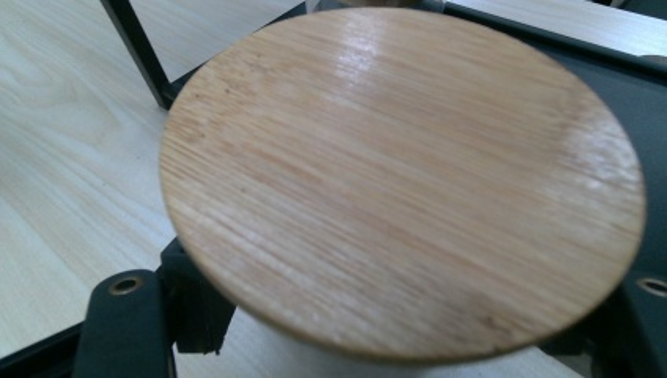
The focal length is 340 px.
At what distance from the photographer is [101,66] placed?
250 mm

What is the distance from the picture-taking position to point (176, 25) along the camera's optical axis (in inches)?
11.11

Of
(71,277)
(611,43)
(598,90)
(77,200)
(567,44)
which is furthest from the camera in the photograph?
(611,43)

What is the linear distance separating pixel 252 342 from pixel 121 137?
5.88 inches

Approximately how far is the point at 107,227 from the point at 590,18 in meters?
0.39

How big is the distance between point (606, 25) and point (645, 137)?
0.16m

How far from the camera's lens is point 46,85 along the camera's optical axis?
0.24m

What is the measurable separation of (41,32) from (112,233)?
0.23m

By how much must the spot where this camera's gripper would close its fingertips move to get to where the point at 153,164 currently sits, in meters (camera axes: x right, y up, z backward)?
(-0.110, 0.020, -0.079)

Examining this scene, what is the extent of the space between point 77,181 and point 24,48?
0.550 ft

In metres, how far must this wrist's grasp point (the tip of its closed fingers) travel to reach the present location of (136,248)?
0.12

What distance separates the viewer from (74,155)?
0.20 metres

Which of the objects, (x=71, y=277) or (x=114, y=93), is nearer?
(x=71, y=277)

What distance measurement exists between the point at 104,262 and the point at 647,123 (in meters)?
0.30

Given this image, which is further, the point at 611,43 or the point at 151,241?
the point at 611,43

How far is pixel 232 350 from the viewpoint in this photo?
0.13 m

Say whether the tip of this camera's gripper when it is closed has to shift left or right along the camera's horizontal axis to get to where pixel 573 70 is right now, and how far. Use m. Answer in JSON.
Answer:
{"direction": "right", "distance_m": 0.150}

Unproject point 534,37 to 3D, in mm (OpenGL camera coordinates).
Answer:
(144, 108, -242)

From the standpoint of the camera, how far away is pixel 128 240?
163mm

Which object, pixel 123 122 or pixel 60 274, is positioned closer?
pixel 60 274

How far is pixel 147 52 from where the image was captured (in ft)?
0.62

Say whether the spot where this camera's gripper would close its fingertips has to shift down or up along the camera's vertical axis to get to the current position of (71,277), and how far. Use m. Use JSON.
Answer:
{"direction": "down", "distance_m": 0.034}

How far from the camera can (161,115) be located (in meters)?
0.22

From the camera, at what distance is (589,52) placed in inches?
9.00

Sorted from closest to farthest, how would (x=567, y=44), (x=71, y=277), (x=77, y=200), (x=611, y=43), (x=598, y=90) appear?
(x=71, y=277) < (x=77, y=200) < (x=598, y=90) < (x=567, y=44) < (x=611, y=43)

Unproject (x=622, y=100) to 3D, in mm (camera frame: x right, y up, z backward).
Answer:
(176, 54, -206)

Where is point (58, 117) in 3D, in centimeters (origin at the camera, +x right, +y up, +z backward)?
(-17.5, 4.5, -21.7)
